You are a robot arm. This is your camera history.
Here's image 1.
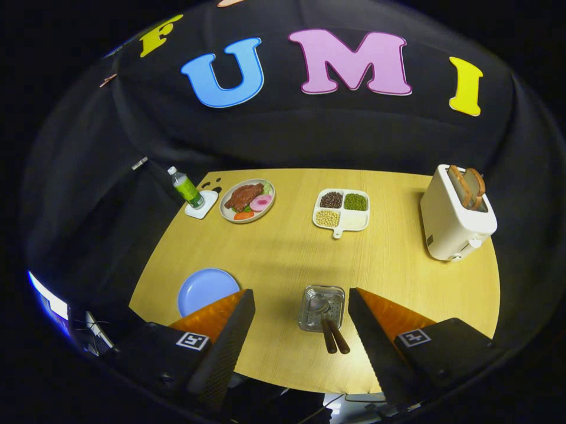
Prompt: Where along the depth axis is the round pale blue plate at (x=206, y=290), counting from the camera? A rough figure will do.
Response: 47cm.

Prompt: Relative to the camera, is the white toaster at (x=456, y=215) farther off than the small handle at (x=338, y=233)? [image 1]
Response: No

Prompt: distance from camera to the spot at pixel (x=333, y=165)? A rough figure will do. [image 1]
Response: Somewhere near 74cm.

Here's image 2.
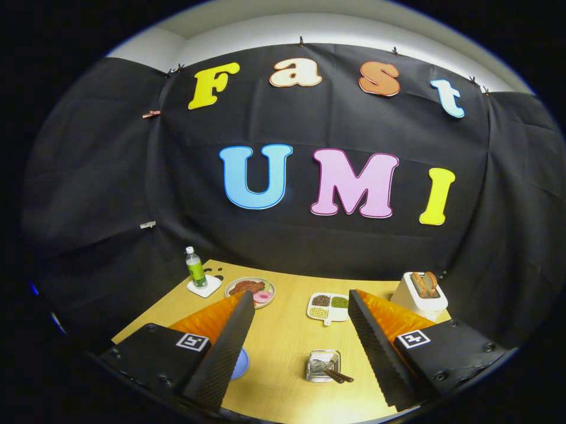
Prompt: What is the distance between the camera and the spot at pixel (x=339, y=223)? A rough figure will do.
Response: Looks like 80cm.

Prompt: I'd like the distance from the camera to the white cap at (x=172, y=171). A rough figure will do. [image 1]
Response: 62cm from the camera.

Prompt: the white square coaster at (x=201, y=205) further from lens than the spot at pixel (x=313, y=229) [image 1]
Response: Yes

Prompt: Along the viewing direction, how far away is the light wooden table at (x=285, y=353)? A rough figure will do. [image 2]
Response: It's roughly 42cm from the lens.

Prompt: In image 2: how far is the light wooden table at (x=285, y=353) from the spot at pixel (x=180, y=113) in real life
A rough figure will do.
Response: Around 136cm.

